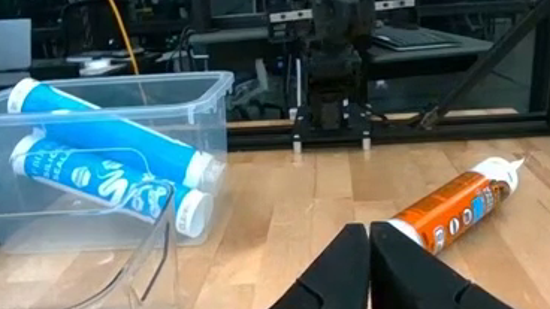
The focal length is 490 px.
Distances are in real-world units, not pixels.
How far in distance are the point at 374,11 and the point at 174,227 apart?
331mm

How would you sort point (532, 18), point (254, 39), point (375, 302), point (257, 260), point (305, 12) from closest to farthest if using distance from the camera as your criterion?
point (375, 302) → point (257, 260) → point (305, 12) → point (532, 18) → point (254, 39)

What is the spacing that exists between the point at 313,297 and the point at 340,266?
0.01m

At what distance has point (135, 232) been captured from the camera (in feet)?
1.74

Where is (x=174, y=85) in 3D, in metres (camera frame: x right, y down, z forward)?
(-0.120, -0.083, 0.604)

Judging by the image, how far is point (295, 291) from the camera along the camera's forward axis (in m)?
0.07

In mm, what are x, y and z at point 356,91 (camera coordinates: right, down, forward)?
(127, -96, 738)

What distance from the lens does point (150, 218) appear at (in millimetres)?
518

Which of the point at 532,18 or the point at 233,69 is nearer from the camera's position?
the point at 532,18

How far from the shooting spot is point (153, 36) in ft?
10.59

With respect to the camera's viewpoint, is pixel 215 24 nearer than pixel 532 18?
No

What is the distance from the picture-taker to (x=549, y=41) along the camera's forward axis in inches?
28.79

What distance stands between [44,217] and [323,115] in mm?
414

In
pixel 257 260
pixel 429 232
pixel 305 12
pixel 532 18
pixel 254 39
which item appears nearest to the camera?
pixel 429 232

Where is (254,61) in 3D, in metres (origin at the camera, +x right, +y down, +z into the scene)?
(-0.044, -0.219, 1.163)

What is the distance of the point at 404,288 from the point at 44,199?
52.6 cm

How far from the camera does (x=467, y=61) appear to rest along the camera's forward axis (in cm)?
119.8

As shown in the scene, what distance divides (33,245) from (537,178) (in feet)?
1.96

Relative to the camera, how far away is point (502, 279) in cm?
40.1

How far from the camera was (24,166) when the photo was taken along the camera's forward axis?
528 mm

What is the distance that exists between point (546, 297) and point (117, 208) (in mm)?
420

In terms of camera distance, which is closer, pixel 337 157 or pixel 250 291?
pixel 250 291

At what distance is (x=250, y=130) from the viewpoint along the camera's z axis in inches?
33.60
